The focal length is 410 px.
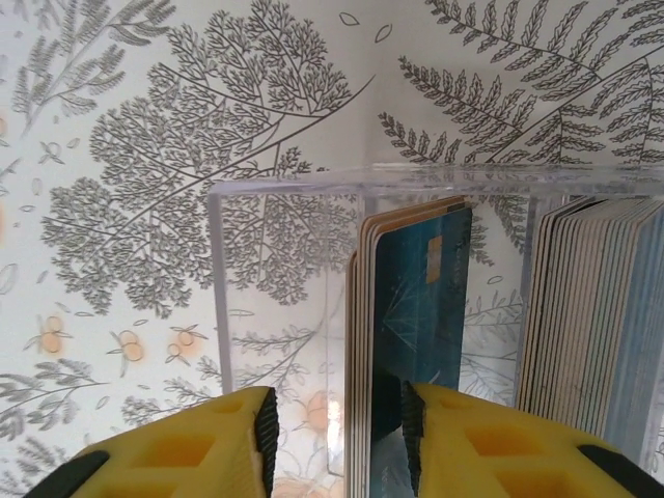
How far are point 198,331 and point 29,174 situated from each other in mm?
102

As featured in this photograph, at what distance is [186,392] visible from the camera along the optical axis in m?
0.181

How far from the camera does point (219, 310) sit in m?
0.167

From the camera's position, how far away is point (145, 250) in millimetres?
169

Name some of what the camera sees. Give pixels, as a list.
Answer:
- clear box (280, 182)
- blue credit cards (415, 301)

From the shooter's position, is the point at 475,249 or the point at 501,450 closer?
the point at 501,450

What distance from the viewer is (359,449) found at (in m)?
0.094

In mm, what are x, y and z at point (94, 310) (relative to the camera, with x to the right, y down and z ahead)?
(-110, 28, 184)

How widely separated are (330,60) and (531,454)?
0.404ft

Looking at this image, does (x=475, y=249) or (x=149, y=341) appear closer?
(x=475, y=249)

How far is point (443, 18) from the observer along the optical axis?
0.123 m

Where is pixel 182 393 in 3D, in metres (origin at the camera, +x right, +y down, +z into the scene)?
(-0.069, 0.066, 0.182)

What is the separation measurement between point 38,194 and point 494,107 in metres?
0.189

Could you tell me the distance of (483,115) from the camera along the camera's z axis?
0.415ft

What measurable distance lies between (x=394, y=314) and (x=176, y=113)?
0.115 meters

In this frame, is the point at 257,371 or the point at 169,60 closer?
the point at 169,60

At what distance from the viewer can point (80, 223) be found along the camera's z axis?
17.5cm

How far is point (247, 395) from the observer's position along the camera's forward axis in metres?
0.083
